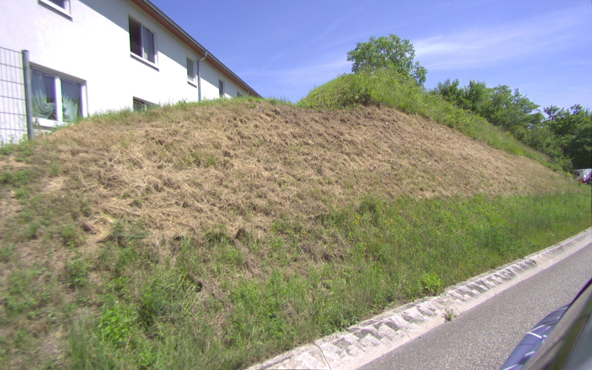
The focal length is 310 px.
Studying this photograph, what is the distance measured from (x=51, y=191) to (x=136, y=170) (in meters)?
0.91

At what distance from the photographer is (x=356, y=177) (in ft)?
19.8

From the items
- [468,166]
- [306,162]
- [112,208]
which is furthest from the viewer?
[468,166]

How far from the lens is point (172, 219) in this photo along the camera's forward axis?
11.4 feet

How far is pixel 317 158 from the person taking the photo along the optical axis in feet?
19.9

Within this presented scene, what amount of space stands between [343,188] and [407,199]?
1492mm

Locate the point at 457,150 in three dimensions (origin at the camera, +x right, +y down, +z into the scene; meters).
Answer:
(5.92, -1.05, 10.97)

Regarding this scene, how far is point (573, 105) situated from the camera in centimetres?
6401

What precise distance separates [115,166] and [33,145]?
0.97 m

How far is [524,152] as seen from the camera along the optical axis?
75.3 feet

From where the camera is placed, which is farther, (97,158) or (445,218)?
(445,218)

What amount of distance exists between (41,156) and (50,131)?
3.78ft

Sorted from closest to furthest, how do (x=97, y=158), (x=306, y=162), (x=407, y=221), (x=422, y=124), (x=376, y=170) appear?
(x=97, y=158), (x=407, y=221), (x=306, y=162), (x=376, y=170), (x=422, y=124)

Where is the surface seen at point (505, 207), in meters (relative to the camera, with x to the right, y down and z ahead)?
(5.96, 0.72, 8.55)

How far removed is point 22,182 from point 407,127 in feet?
31.4

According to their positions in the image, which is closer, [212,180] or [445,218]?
[212,180]

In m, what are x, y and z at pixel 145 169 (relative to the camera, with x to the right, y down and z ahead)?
(-1.89, -0.15, 3.94)

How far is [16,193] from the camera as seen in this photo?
2997mm

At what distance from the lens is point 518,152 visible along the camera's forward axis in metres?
21.3

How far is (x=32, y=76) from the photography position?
413cm

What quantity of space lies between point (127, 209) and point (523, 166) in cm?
1999

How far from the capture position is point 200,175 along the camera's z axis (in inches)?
168

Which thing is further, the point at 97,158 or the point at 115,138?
the point at 115,138
